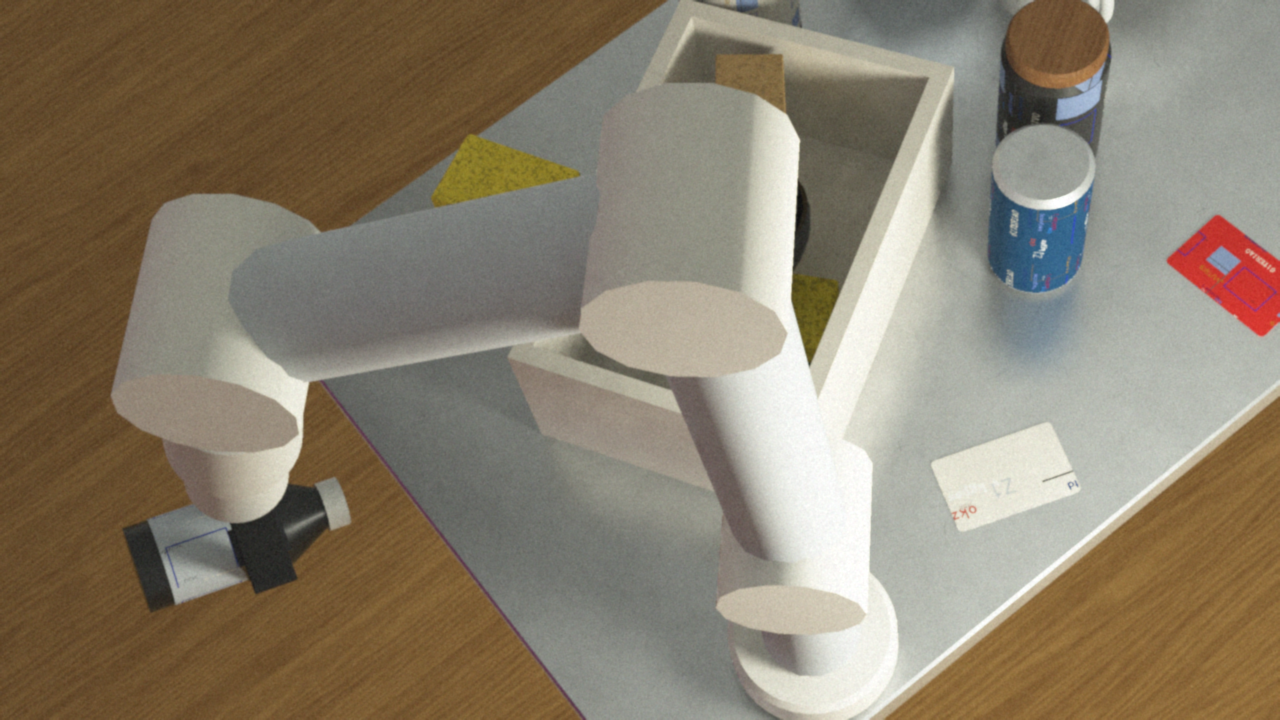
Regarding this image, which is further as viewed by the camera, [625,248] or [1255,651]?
[1255,651]

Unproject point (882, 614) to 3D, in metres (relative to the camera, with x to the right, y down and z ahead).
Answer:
(0.154, 0.161, 1.178)

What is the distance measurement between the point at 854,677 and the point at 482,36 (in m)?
1.45

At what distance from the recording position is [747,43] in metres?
1.30

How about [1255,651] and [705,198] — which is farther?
[1255,651]

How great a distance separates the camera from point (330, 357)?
79.2 centimetres

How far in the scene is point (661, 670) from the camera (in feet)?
4.00

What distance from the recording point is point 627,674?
4.001ft

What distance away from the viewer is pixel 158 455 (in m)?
2.21

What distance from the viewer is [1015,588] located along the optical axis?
1.21 m

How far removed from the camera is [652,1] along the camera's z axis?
2411mm

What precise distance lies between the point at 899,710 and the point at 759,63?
899 mm

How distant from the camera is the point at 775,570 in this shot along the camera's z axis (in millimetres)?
984

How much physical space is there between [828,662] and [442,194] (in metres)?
0.46

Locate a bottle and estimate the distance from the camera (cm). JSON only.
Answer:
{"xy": [205, 552], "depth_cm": 108.1}

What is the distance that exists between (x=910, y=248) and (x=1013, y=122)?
0.11 metres

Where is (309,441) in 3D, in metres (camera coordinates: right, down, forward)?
(-0.390, 0.096, 2.190)

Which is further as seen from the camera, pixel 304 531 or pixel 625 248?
pixel 304 531

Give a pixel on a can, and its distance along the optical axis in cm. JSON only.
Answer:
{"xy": [1039, 207], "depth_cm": 119.8}
